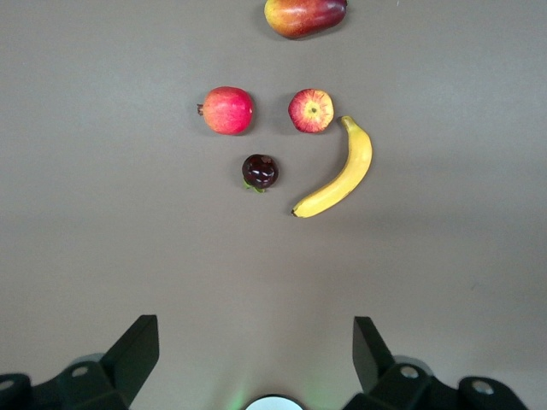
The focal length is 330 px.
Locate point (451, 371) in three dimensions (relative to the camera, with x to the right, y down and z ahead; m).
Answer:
(0.368, 0.341, 0.688)

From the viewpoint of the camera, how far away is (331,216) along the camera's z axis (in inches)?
24.10

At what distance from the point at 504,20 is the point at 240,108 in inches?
17.48

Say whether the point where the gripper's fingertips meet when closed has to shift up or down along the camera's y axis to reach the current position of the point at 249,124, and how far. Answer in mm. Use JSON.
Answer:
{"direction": "up", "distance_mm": 209}

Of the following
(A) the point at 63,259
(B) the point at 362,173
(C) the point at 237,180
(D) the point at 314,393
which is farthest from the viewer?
(D) the point at 314,393

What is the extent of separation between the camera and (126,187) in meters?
0.609

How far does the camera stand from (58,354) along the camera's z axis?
0.704 meters

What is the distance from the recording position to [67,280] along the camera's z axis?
0.659 meters

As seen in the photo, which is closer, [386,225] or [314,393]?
[386,225]

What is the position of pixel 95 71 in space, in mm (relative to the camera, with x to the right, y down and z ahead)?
(-308, -235, 560)

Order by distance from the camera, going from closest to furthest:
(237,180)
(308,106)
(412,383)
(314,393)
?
(412,383) < (308,106) < (237,180) < (314,393)

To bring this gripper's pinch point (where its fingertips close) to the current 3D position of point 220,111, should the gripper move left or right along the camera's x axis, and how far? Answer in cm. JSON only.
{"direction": "left", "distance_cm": 7.5}

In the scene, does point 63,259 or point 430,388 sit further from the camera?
point 63,259

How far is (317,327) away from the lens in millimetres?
670

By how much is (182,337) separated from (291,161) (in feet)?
1.405

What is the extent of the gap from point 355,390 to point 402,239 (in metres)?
0.351

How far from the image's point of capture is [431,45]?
537mm

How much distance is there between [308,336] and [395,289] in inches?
7.78

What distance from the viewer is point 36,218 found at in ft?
2.062

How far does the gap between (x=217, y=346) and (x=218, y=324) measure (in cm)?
5.3

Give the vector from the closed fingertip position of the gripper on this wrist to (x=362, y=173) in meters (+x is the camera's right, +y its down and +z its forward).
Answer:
(0.156, -0.121, 0.393)

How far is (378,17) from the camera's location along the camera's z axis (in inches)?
20.81

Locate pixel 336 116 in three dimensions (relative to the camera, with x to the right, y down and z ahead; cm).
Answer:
(10.3, -15.8, 56.9)

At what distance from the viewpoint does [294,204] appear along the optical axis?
1.997ft

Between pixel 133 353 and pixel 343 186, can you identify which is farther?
pixel 343 186

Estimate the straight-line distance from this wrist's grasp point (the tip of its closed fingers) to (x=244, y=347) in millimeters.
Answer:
572

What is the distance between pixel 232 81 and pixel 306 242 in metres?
0.314
